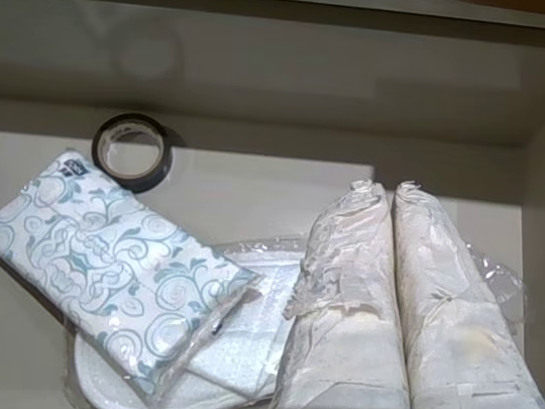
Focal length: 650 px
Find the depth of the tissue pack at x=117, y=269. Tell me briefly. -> It's about 45.3 cm away.
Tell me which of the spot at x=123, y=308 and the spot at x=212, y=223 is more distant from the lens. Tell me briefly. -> The farther one is the spot at x=212, y=223.
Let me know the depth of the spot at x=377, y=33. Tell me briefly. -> The depth is 40.7 cm.
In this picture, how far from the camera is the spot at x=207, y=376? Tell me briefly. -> 42.5 cm, roughly.
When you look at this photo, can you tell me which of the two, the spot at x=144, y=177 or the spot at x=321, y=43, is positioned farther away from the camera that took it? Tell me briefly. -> Farther: the spot at x=144, y=177
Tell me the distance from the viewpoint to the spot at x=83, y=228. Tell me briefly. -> That's 47.5 cm.
